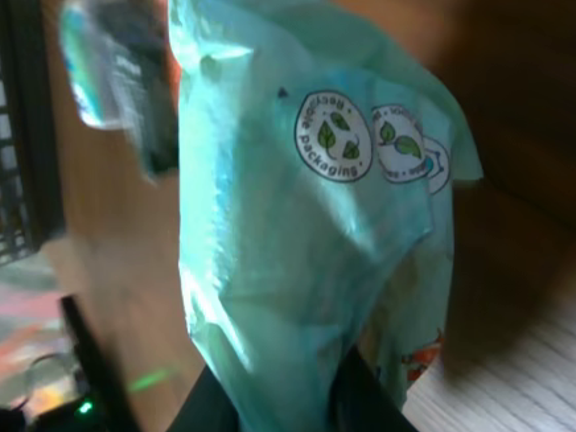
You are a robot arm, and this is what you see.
Is the spot at pixel (89, 291) more remote from the camera than the spot at pixel (389, 353)? Write 1 for yes and 0 for no.
Answer:
1
Q: distance between the spot at pixel (420, 309) and the spot at pixel (366, 33) in centimeters?
Answer:
5.4
What depth would a depth sensor at the camera report for the spot at pixel (366, 33) in centimeters?
Answer:
7.7
Work out how far the spot at pixel (21, 247) is from the camera's viewpoint. [centimeters]
Answer:
52.7
What is the direct line distance between the spot at pixel (389, 353) and the spot at pixel (48, 197) in centimeters?
Answer:
54.0
